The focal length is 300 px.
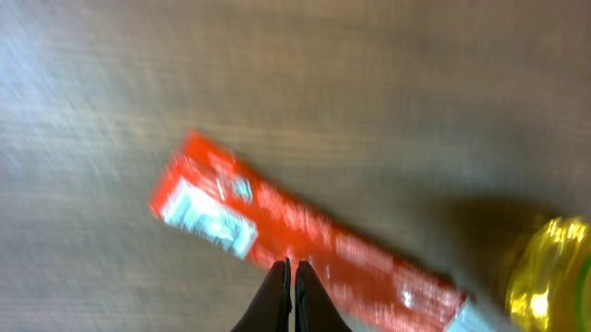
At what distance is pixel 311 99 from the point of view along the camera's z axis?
11.8 centimetres

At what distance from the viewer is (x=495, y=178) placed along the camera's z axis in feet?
0.43

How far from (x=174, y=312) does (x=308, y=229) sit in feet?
0.20

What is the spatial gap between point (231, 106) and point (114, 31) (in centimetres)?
5.0

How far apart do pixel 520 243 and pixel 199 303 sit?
14.1cm

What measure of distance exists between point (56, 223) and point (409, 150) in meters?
0.14

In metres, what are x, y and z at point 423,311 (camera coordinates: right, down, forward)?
(0.055, 0.061, 0.124)

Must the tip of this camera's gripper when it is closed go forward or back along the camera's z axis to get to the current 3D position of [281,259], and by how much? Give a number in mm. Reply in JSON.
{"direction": "forward", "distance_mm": 20}

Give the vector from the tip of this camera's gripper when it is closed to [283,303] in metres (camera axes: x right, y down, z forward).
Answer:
(-0.002, -0.004, -0.028)

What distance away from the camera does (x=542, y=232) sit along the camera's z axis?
13.2 centimetres

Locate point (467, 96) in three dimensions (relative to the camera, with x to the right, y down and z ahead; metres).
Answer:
(0.075, -0.029, 0.127)

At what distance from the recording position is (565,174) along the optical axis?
0.440 feet

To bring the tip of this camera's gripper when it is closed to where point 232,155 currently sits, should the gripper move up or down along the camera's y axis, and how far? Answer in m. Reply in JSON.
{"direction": "up", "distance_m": 0.039}

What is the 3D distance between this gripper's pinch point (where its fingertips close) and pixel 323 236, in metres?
0.03

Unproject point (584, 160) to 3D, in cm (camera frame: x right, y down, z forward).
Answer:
(13.3, -0.2, 13.5)

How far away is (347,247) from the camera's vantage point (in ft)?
0.39

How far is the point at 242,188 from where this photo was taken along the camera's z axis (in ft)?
0.37

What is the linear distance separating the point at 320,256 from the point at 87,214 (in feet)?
0.29

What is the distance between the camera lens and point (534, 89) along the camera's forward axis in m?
0.13

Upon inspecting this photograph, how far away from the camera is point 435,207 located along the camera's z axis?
127 mm

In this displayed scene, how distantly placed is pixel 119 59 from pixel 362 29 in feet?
0.31

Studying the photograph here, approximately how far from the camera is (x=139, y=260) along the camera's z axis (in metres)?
0.11
